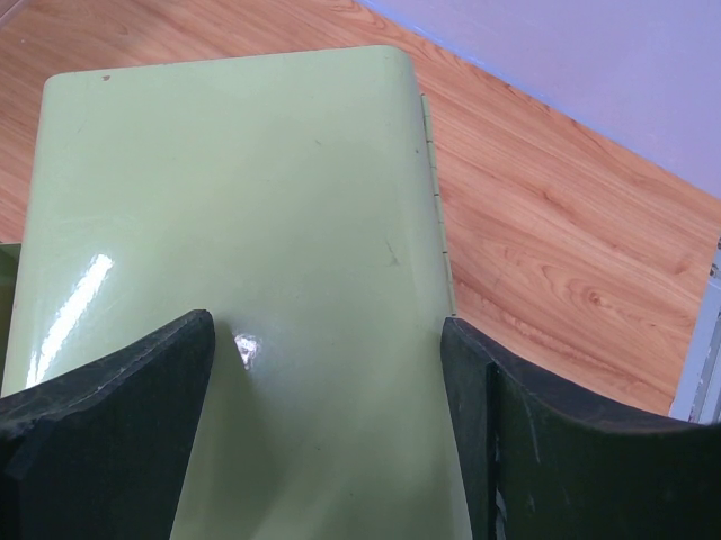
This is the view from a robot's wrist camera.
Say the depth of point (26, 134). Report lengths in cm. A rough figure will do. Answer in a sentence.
From the lens, point (26, 134) is about 36 cm away.
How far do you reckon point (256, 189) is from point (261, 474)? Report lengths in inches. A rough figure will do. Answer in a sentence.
Between point (256, 189) and point (261, 474), the distance is 4 in.
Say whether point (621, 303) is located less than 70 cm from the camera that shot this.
Yes
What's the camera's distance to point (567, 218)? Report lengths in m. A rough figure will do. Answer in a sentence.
The depth of point (567, 218) is 0.41 m.
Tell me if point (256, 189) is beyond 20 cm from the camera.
No
